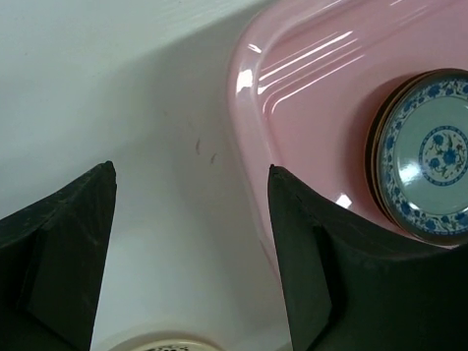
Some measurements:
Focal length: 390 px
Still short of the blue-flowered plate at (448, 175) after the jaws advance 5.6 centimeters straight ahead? Yes.
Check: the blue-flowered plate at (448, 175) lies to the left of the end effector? No.
